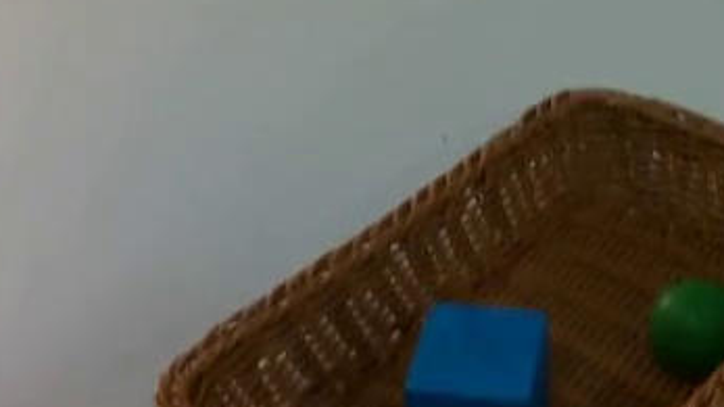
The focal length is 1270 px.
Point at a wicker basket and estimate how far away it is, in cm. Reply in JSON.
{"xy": [610, 195], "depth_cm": 66.5}
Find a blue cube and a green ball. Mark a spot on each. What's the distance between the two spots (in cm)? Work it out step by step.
Blue cube: pixel (476, 385), depth: about 49.5 cm
Green ball: pixel (700, 320), depth: about 54.2 cm
Gap across the image: about 9.5 cm
Depth gap = 54.2 - 49.5 = 4.7 cm
Distance = sqrt(gap across the image^2 + depth gap^2) = sqrt(9.5^2 + 4.7^2) = 10.6 cm
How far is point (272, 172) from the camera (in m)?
0.71
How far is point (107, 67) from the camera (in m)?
0.80
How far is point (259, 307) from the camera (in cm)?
54.2
